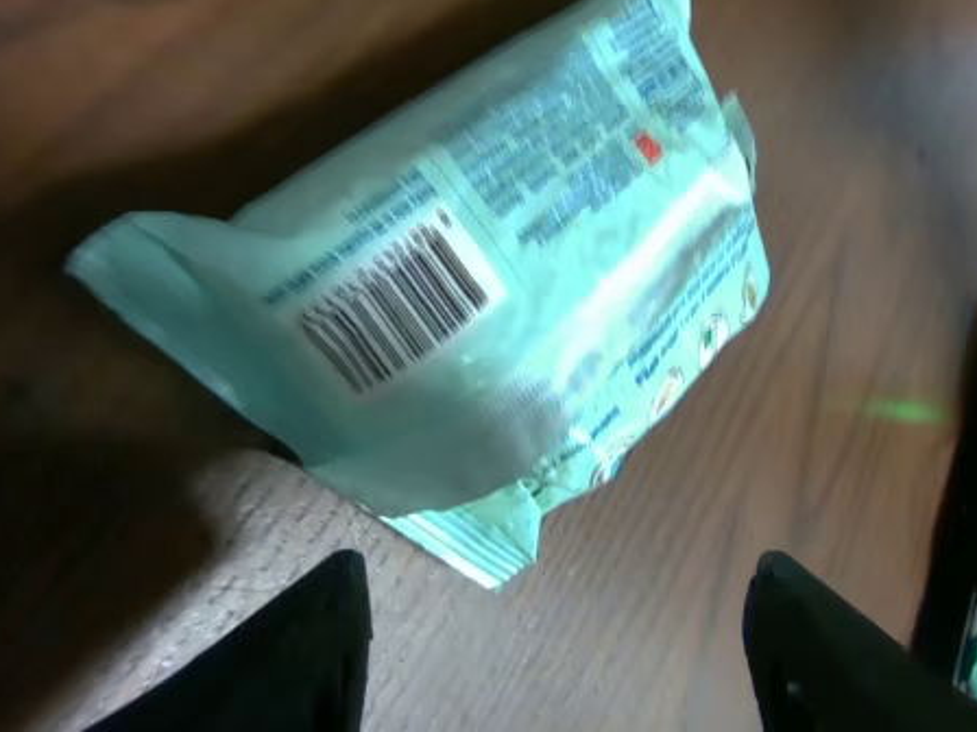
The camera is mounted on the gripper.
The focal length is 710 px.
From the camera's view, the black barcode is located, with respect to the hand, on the left.
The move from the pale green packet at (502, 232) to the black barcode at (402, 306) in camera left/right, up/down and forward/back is 1.2 centimeters left, 1.1 centimeters down and 1.1 centimeters back.
